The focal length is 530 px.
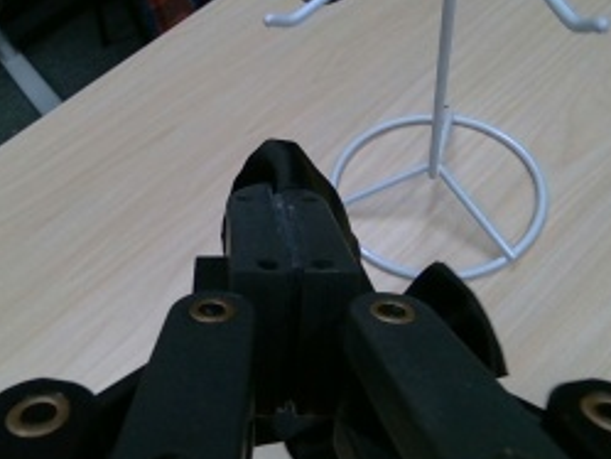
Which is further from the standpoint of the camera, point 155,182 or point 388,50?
point 388,50

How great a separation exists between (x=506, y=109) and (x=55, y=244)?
1.149 ft

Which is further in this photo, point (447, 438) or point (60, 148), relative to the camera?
point (60, 148)

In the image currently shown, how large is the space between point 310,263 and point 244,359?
0.027 m

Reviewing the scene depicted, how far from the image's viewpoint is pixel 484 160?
386 mm

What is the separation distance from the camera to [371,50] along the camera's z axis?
46.2cm

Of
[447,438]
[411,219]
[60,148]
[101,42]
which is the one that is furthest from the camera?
[101,42]

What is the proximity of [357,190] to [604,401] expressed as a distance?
321 mm

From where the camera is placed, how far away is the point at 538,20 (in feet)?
1.500

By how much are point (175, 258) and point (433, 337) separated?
0.314m

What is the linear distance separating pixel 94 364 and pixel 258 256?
0.282 m

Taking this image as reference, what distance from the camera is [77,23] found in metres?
1.647

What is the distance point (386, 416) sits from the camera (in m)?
0.067

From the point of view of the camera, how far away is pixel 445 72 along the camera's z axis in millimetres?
274

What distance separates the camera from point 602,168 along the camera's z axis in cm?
37.3

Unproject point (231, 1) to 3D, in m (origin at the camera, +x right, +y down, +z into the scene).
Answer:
(-0.075, -0.229, 0.529)

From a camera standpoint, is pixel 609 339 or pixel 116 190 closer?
pixel 609 339

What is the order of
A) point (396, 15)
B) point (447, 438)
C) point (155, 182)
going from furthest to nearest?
point (396, 15) > point (155, 182) > point (447, 438)

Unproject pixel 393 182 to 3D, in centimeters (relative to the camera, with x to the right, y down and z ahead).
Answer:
(5.6, -3.0, 35.7)

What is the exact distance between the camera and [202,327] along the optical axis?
0.237ft

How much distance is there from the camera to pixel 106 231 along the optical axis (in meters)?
0.387

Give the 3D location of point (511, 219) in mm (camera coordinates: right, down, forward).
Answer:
(129, -6, 358)

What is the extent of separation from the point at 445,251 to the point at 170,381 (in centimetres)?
30.7
